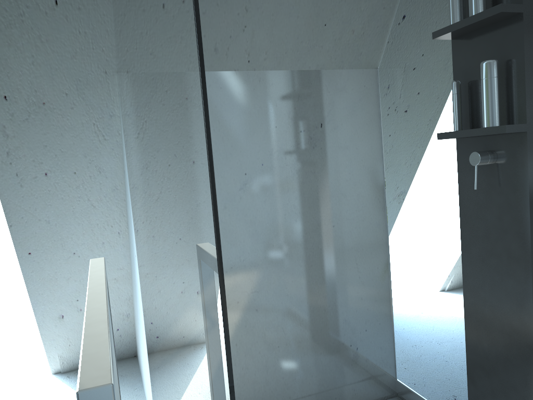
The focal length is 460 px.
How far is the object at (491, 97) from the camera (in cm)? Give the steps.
Edges: (488, 60), (490, 127)
True size ~ 17.8 cm
Apparent size = sqrt((490 - 488)**2 + (127 - 60)**2) = 67 px
Depth = focal length * true size / apparent size = 460 * 17.8 / 67 = 122.2 cm
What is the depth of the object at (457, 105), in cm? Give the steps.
Edges: (456, 80), (457, 131)
True size ~ 14.7 cm
Apparent size = sqrt((457 - 456)**2 + (131 - 80)**2) = 51 px
Depth = focal length * true size / apparent size = 460 * 14.7 / 51 = 132.6 cm
